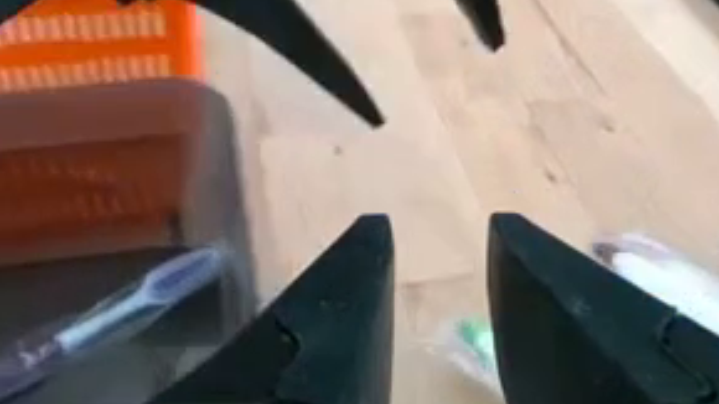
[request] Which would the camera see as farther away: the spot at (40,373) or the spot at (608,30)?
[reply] The spot at (608,30)
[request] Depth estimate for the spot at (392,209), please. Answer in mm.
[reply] About 361 millimetres
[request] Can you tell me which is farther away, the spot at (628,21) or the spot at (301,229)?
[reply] The spot at (628,21)
